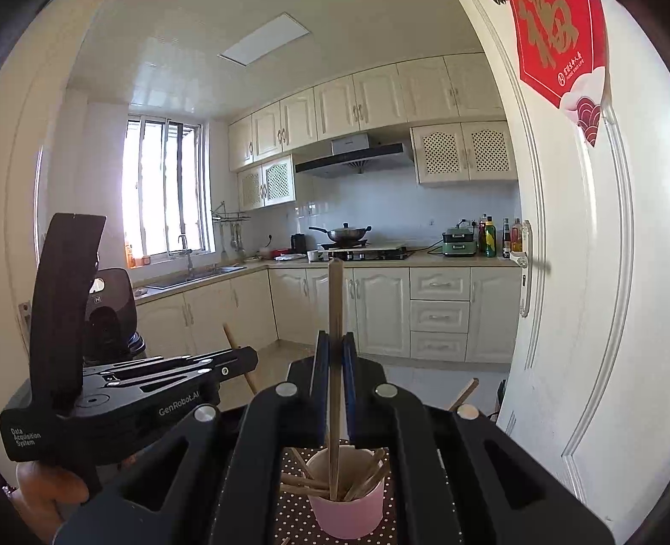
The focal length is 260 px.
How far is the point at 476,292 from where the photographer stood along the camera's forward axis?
1.429m

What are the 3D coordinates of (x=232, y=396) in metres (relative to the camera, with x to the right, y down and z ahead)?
(-0.671, 0.809, 1.485)

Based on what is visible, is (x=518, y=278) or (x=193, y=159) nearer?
(x=518, y=278)

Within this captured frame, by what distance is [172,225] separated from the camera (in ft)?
6.413

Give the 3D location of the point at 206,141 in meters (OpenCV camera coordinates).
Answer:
(-1.271, -1.289, 2.139)

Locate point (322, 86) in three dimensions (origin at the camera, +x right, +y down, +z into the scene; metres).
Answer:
(-0.103, -1.526, 1.768)

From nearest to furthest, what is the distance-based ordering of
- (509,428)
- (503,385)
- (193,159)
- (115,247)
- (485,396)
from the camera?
1. (509,428)
2. (503,385)
3. (485,396)
4. (115,247)
5. (193,159)

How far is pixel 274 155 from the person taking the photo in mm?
2146

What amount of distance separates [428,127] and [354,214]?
980 millimetres

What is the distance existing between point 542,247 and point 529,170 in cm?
17.8

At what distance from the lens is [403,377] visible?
159.5 cm

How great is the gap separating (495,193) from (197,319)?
2.288 metres

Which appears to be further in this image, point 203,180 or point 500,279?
point 203,180

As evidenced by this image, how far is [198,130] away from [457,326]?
284.4 centimetres

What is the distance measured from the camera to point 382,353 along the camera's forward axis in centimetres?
182.6

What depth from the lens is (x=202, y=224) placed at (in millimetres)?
2223

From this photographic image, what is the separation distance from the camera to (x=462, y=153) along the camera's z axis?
1.519m

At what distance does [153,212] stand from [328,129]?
1.592m

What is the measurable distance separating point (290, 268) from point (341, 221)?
63.1cm

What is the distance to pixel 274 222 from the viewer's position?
2674 millimetres

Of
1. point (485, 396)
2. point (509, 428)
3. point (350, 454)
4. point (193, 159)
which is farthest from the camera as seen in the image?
point (193, 159)

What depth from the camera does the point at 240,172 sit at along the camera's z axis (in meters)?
2.469

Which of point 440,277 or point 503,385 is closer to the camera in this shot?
point 503,385
